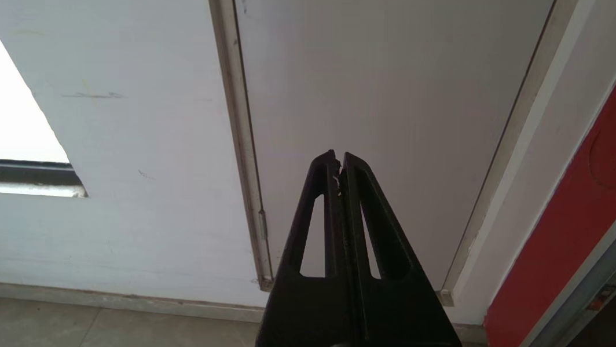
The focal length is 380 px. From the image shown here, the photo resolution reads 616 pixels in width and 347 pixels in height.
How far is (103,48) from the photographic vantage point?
0.670 meters

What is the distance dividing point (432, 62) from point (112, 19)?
550 millimetres

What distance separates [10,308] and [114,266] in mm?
488

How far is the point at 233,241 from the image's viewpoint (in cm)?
98.9

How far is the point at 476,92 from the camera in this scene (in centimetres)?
68.8

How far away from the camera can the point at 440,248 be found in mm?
970

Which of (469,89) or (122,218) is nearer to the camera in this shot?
(469,89)

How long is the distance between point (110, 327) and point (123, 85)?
0.889 m

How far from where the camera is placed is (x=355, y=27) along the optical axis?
0.637 m

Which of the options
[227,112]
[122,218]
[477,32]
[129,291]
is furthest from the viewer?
[129,291]

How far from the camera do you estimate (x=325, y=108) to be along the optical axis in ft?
2.431

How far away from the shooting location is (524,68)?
2.137ft

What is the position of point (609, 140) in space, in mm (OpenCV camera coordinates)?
(488, -53, 613)

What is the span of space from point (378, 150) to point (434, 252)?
36.6 centimetres

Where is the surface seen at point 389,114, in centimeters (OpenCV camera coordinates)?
(15.8, -11.4, 73.6)

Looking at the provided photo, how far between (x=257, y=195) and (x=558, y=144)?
631mm

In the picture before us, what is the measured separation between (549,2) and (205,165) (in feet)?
2.253

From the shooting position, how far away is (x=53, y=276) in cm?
120.9

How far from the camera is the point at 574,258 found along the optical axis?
2.239 ft

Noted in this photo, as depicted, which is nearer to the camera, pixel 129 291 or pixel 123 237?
pixel 123 237

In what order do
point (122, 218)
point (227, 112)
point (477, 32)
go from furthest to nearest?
point (122, 218) > point (227, 112) > point (477, 32)

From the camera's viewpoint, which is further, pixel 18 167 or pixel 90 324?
pixel 90 324

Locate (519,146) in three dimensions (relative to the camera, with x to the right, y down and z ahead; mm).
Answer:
(405, -51, 729)
